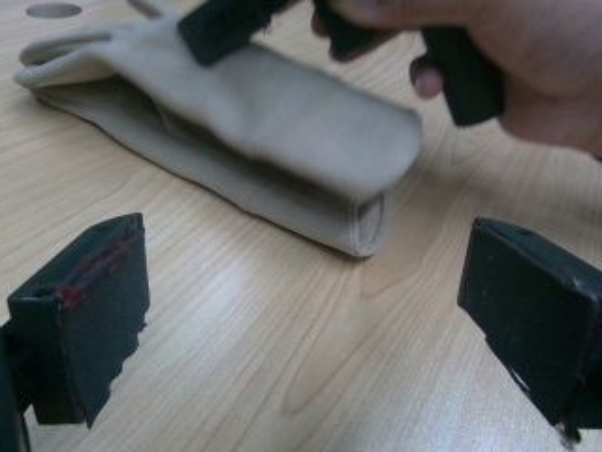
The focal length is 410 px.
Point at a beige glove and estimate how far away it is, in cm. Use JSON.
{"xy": [251, 125], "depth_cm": 18.8}
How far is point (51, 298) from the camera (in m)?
0.062
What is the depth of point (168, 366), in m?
0.139
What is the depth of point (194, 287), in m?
0.164
